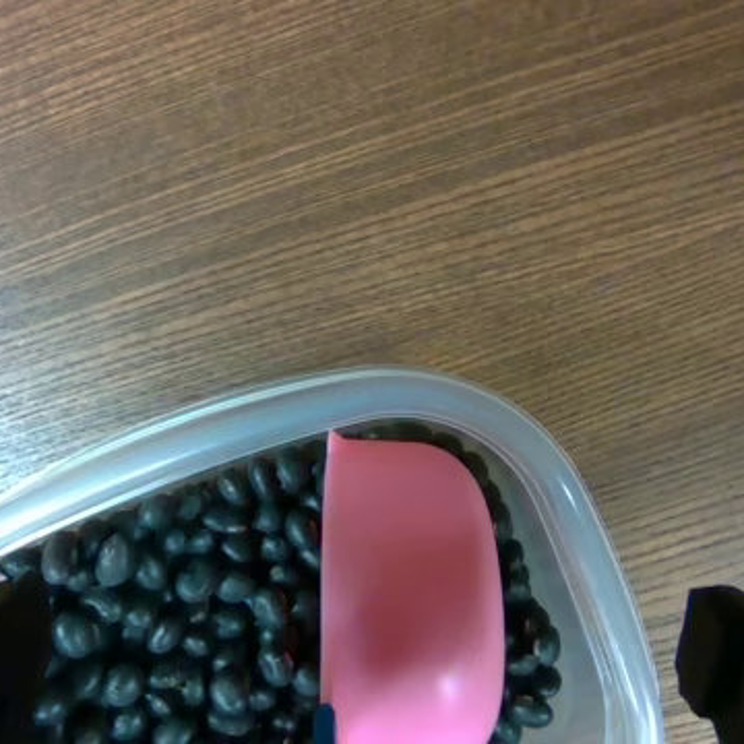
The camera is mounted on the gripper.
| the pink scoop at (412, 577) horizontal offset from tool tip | Right: 0.7 centimeters |
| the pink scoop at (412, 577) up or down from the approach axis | Down |
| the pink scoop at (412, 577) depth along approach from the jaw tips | 3.1 centimeters |
